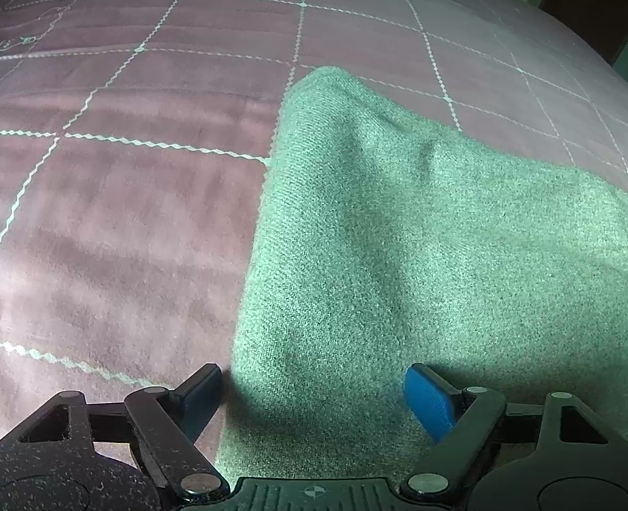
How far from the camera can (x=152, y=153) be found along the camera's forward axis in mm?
224

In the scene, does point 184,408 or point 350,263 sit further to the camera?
point 350,263

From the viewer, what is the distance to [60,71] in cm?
27.4

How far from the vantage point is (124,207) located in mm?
195

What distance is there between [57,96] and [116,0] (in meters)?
0.229

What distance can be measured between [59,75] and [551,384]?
1.421ft

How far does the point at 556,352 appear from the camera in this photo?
0.163m

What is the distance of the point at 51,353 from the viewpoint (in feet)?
0.462

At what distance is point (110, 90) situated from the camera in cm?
26.1

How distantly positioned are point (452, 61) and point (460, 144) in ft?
0.845

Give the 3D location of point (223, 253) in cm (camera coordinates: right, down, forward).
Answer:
(-4.6, -0.1, 19.2)

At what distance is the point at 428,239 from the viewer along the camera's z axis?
0.630 feet

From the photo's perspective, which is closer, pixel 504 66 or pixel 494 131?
pixel 494 131

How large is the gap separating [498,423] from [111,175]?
229 mm

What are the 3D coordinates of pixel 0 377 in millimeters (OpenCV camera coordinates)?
(-144, 54, 127)

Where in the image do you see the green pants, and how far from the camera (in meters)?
[418, 257], 0.186 meters

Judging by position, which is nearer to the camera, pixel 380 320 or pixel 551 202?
pixel 380 320

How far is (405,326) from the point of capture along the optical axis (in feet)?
0.541
